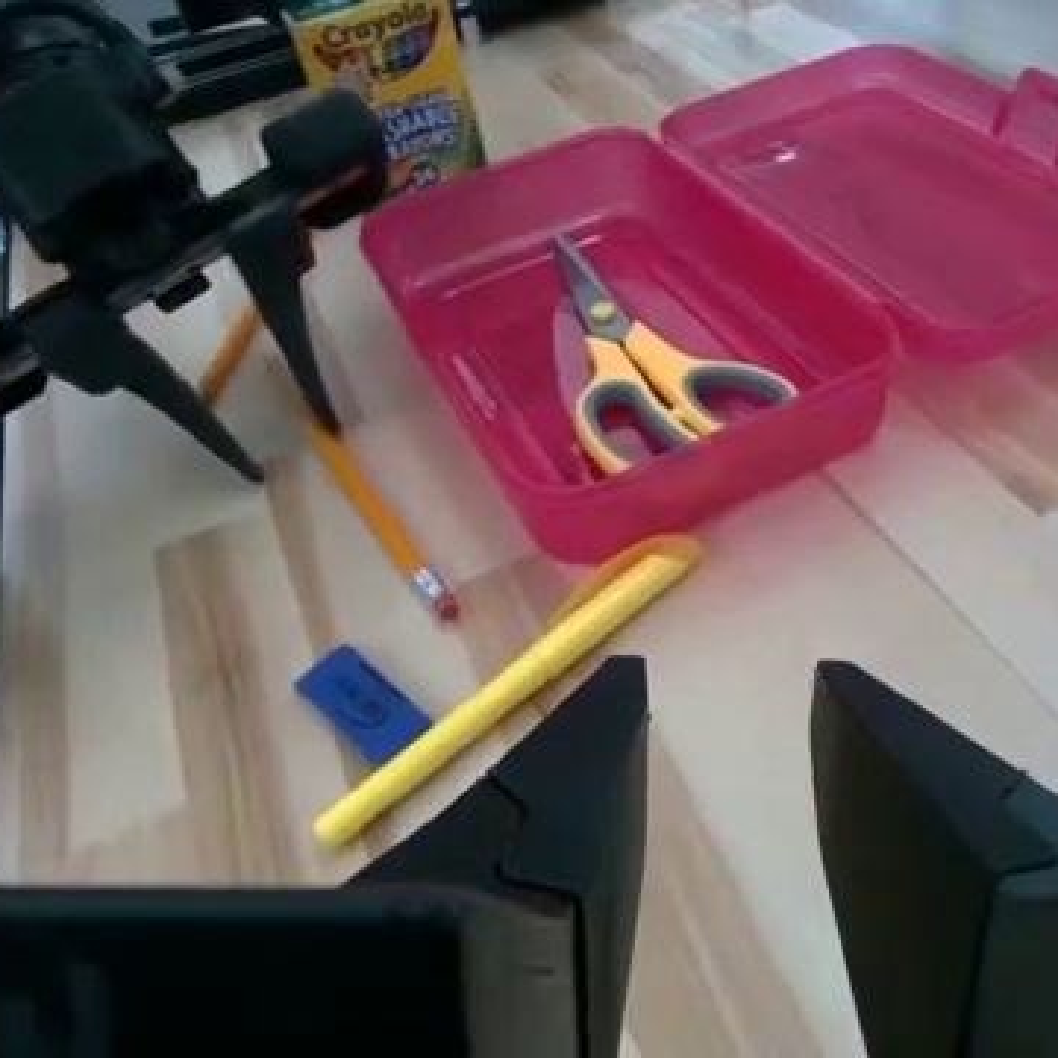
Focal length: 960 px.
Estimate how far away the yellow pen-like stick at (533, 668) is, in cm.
27.3
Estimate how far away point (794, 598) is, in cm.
29.0
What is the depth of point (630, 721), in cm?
8.8
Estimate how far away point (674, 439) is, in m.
0.326
